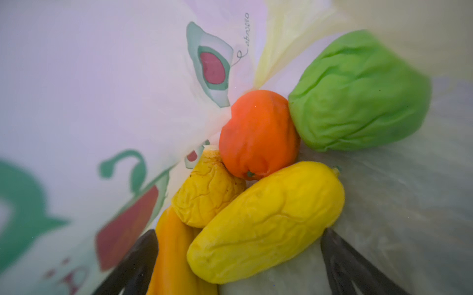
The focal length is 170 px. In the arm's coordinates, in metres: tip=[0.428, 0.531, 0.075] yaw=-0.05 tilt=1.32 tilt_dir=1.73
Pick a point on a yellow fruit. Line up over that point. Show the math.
Yellow fruit: at (266, 222)
Going straight down, the gripper lands at: (245, 242)
Error right in the picture ≈ 0.016 m
Error up in the picture ≈ 0.007 m
Picture right, in the arm's axes = (cos(yaw), sin(yaw)) = (cos(-0.05), sin(-0.05)) = (0.999, -0.050)
Picture up, in the arm's axes = (-sin(yaw), cos(yaw)) = (0.050, 0.999)
Move = error right × picture right + error up × picture up = 0.016 × (0.999, -0.050) + 0.007 × (0.050, 0.999) = (0.016, 0.006) m
New position = tip + move = (0.428, 0.531) + (0.016, 0.006) = (0.444, 0.537) m
Length of the move = √(0.016² + 0.006²) = 0.017 m
Lined up before moving (within 0.02 m)? 0.017 < 0.02, so yes
